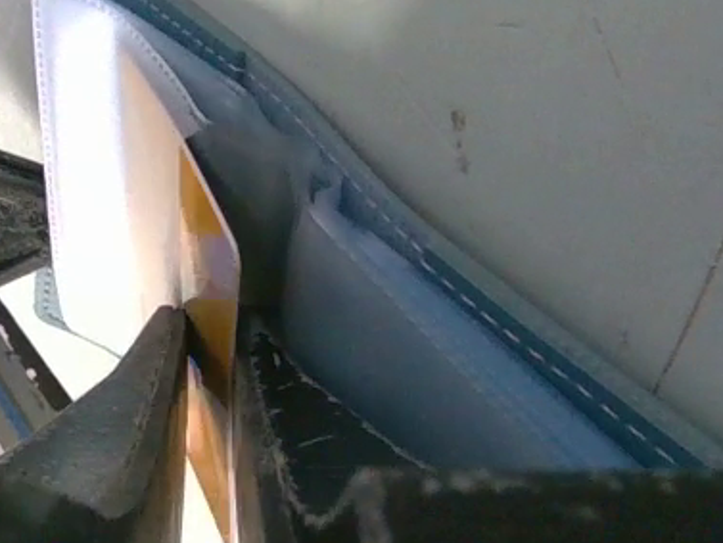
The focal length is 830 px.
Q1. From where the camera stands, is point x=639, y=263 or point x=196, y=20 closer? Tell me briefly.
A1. Point x=639, y=263 is closest.

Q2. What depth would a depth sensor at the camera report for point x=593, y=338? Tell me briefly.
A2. About 3.7 inches from the camera.

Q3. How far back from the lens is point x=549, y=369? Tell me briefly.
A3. 3.7 inches or so.

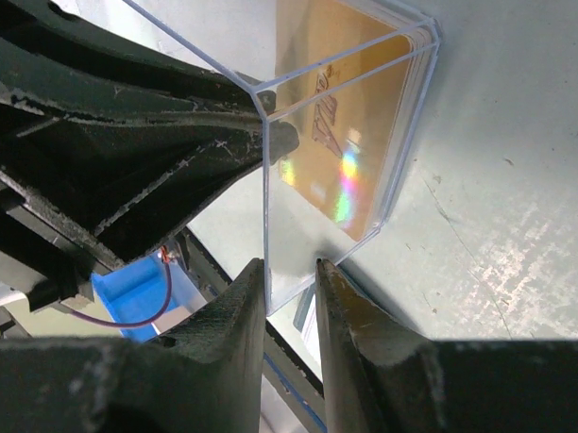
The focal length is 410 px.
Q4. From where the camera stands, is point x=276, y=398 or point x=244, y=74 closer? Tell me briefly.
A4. Point x=244, y=74 is closest.

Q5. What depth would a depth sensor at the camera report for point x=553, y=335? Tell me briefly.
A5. About 5.0 inches from the camera.

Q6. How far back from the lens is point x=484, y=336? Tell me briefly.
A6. 6.0 inches or so.

